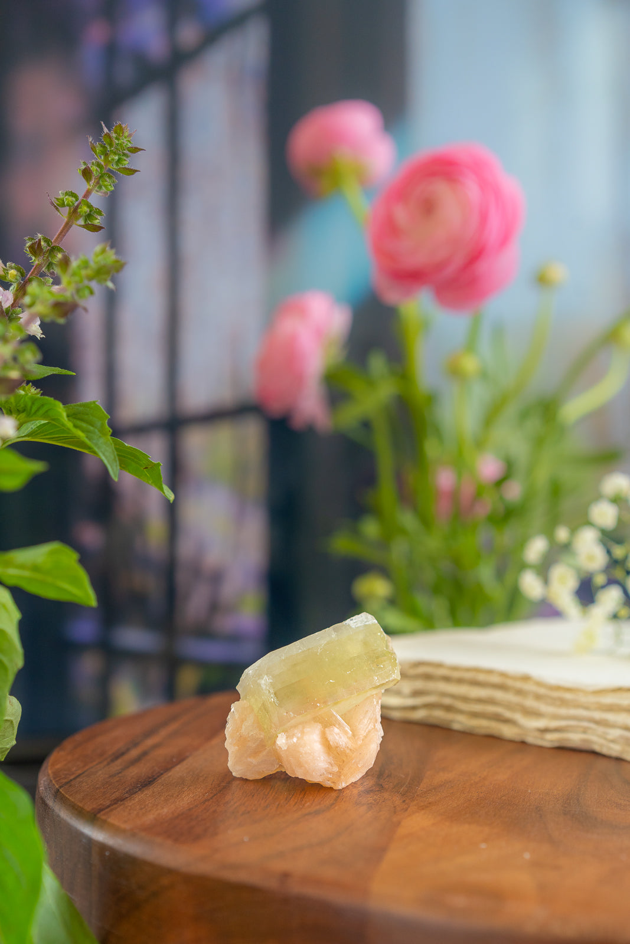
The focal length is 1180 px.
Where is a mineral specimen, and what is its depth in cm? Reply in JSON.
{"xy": [315, 705], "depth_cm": 28.1}
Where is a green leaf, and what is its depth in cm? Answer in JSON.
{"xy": [95, 432], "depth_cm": 26.3}
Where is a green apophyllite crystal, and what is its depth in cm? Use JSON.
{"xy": [320, 675], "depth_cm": 28.3}
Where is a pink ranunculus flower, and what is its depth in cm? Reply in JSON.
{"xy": [447, 229], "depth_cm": 45.5}
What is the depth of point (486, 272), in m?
0.46
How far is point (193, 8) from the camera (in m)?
0.58
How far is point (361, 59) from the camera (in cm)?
61.3
